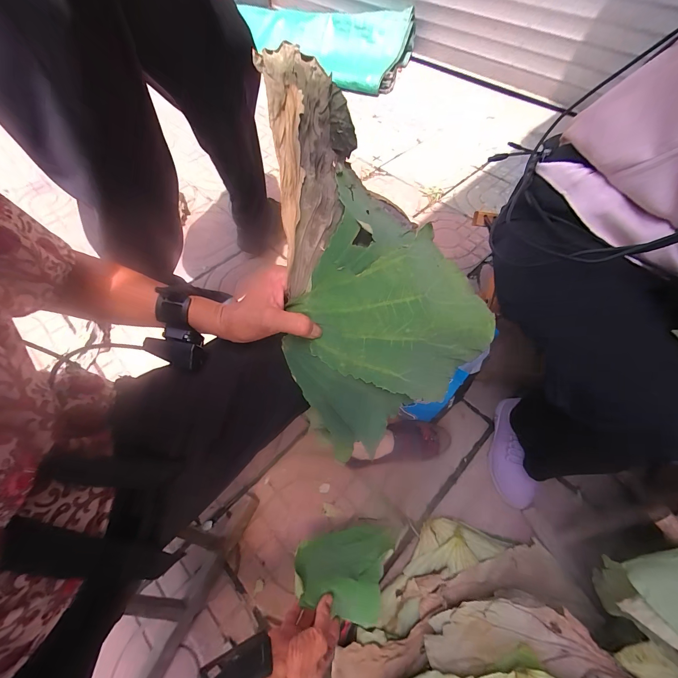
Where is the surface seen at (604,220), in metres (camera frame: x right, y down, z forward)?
(0.368, -0.164, 0.418)

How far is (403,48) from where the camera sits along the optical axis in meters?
1.648

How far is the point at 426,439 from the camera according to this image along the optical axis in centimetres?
67.5

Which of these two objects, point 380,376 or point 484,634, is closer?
point 380,376

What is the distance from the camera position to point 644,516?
0.497 m

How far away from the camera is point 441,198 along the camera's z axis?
1194 millimetres

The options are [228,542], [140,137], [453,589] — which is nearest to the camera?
[140,137]

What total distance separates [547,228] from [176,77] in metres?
0.715

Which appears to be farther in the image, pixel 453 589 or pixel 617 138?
pixel 453 589

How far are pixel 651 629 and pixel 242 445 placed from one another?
506 millimetres

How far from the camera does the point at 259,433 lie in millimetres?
378

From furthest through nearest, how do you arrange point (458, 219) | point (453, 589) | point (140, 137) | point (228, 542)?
point (458, 219) > point (228, 542) > point (453, 589) > point (140, 137)

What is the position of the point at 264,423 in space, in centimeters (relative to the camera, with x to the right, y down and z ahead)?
(-9.4, 10.7, 38.0)

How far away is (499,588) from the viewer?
51.5 cm

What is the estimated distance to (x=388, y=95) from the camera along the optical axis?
1701 millimetres

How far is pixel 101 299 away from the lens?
336 mm

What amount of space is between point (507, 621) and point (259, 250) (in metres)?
1.011

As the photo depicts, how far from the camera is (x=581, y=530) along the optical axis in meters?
0.551

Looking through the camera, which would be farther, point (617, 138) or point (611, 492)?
point (611, 492)

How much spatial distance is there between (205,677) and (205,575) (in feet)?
1.128

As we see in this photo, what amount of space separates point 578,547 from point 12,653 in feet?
2.487

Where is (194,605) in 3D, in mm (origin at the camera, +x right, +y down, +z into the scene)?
(-265, 489, 553)

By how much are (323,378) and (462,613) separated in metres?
0.487
